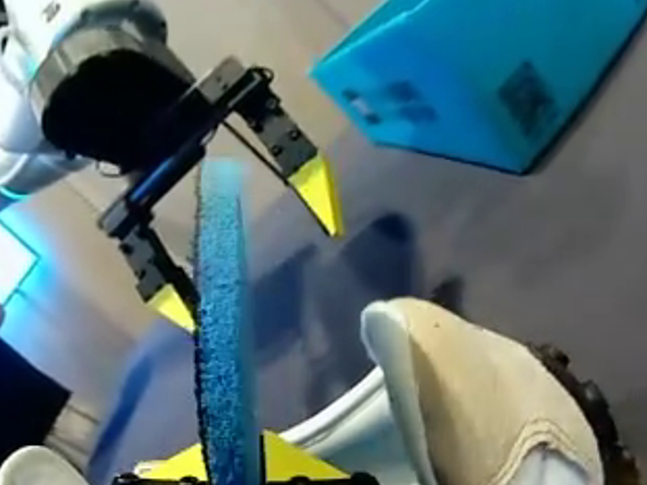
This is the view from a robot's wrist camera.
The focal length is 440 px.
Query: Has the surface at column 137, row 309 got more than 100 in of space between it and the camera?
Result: No
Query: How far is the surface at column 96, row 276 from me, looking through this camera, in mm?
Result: 1879 mm
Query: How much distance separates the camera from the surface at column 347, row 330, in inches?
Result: 13.1 in
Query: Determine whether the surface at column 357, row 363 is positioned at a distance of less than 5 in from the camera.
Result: No
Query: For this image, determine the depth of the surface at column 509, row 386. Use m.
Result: 0.082 m
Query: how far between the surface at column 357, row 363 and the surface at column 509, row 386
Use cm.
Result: 21.6 cm
